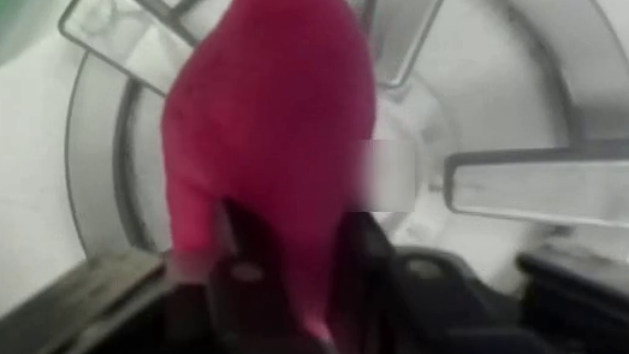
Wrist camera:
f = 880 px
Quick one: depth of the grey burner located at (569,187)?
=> 19.2 centimetres
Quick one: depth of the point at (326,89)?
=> 15.1 centimetres
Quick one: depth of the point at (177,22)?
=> 19.3 centimetres
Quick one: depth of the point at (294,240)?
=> 14.4 centimetres
